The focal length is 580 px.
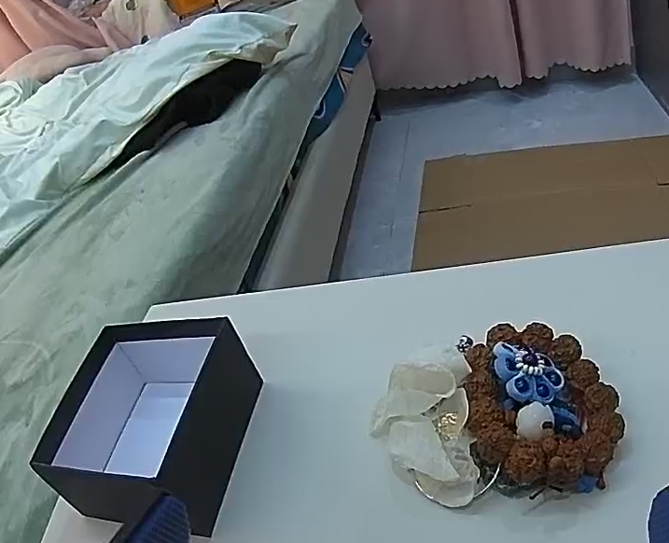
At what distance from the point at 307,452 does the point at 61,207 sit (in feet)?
2.121

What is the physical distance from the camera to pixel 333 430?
329 millimetres

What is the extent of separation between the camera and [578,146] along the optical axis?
53.06 inches

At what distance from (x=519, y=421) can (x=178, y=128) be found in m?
0.764

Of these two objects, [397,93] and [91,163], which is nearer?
[91,163]

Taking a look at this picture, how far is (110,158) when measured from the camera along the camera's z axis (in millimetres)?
823

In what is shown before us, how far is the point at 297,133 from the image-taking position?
97.3 centimetres

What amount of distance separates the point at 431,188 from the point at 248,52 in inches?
24.64

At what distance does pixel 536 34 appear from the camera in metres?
1.530

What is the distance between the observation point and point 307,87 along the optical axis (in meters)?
1.065

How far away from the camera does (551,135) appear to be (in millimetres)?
1424

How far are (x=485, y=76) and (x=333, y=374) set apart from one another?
5.104ft

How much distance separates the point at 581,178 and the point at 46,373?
1.168 m

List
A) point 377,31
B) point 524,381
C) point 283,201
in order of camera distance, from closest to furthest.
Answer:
point 524,381 < point 283,201 < point 377,31

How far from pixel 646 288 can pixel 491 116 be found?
4.558 feet

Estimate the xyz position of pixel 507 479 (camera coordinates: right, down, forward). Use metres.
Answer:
(0.084, 0.102, 0.261)

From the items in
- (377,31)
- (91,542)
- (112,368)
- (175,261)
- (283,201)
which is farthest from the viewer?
(377,31)

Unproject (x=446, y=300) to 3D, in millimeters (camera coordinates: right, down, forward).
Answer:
(75, 20, 383)

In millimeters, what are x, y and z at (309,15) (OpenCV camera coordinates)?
(-77, -625, 1307)

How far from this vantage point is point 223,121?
855mm

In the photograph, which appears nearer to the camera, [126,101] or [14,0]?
[126,101]

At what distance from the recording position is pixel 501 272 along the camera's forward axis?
387 mm

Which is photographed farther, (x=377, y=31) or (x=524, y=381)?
(x=377, y=31)
